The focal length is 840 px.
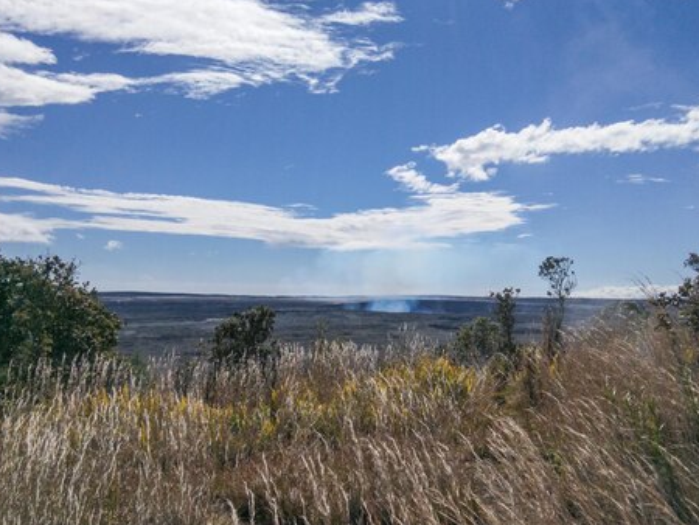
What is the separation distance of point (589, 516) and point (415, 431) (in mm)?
2346

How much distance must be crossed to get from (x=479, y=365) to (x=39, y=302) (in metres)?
5.72

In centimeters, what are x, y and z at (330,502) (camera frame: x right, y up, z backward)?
(-13, -157, -542)

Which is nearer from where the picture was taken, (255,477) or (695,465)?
(695,465)

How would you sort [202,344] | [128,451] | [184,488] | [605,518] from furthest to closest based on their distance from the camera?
[202,344] → [128,451] → [184,488] → [605,518]

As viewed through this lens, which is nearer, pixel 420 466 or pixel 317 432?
pixel 420 466

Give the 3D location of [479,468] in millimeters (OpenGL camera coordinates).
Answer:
(732, -1163, -4706)

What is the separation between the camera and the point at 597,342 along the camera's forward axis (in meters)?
8.59

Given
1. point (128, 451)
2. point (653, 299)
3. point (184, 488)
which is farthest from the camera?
point (653, 299)

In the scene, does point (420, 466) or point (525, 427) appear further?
point (525, 427)

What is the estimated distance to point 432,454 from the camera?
19.4 feet

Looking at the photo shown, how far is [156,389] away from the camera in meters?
8.58

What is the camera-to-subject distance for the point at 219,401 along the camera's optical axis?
9.00 m

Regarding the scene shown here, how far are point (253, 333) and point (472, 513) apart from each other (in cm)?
740

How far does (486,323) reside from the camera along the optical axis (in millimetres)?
14428

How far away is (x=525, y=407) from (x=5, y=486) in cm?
460

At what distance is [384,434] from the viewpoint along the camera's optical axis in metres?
6.51

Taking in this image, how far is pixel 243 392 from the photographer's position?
8.99 m

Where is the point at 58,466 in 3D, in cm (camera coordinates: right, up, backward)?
(-166, -116, -474)

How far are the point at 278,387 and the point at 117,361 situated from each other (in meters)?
2.80

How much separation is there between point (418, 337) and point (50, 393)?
5.03 meters

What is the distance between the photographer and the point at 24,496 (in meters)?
4.46

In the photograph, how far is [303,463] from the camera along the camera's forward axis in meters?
5.65
